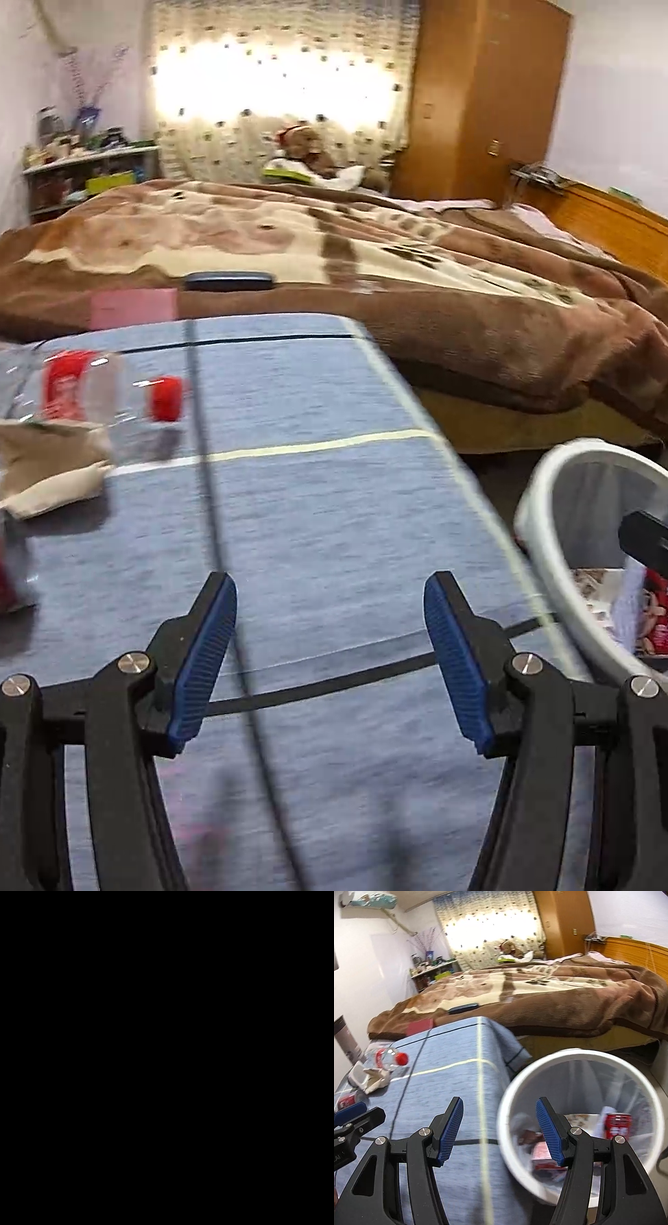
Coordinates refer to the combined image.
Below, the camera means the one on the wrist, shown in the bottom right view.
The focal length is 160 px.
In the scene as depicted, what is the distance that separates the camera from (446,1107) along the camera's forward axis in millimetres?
220

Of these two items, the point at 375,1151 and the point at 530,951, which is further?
the point at 530,951

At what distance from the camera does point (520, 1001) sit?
22.90 inches

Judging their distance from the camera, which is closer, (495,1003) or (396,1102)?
(396,1102)

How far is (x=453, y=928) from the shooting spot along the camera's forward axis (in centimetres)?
177.9

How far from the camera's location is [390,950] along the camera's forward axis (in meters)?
1.33

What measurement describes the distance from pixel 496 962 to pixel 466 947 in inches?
22.26

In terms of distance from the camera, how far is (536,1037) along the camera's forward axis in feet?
1.89

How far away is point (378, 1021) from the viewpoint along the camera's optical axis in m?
0.68

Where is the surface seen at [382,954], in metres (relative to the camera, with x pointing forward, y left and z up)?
(1.206, 1.444, 1.283)

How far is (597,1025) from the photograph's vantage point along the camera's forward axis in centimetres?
53.3

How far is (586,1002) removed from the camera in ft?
1.77

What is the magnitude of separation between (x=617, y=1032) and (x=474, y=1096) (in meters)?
0.66

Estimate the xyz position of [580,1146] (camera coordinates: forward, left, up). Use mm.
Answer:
(62, -40, -43)

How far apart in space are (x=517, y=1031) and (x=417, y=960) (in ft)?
8.10

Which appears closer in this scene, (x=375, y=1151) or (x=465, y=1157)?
(x=375, y=1151)

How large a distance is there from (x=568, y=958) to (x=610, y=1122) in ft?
6.05
